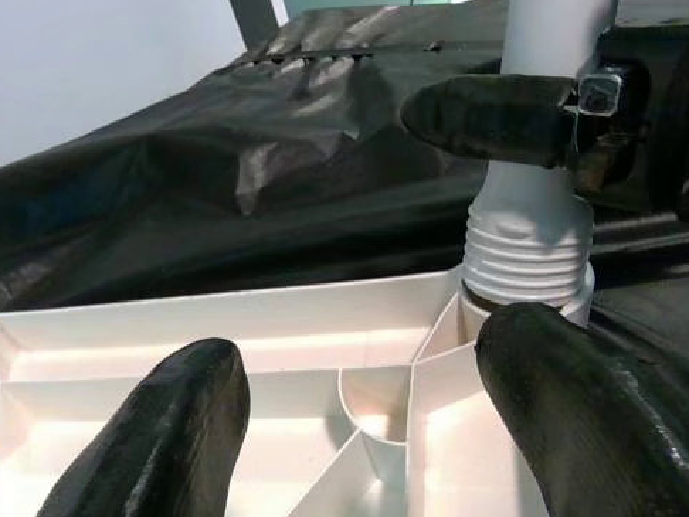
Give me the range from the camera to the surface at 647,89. around 15.7 centimetres
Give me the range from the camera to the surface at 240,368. around 9.6 centimetres
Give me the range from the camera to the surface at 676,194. around 16.1 centimetres
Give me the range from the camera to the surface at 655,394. around 6.6 centimetres
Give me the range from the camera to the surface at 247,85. around 50.0 centimetres
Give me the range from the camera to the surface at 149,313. around 24.1 centimetres
